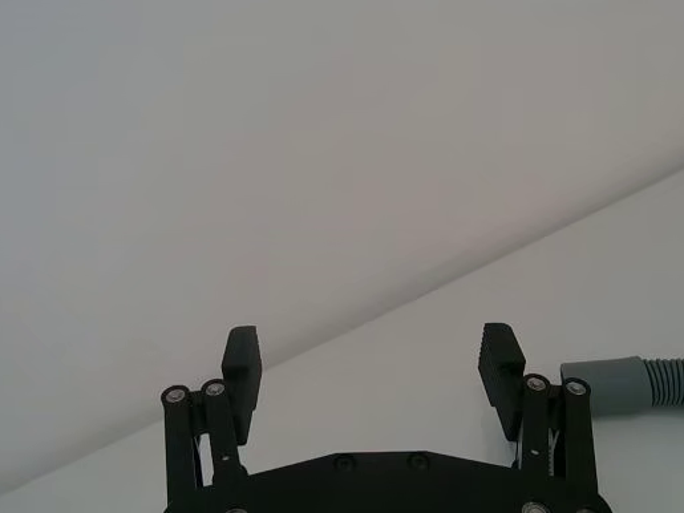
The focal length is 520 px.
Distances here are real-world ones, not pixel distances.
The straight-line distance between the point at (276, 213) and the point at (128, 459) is 17.0 cm.
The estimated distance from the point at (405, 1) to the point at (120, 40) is 17.6 cm.
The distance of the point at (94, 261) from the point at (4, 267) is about 4.2 cm.
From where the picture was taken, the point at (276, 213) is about 34.1 cm away.
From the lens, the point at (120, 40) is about 26.1 cm away.
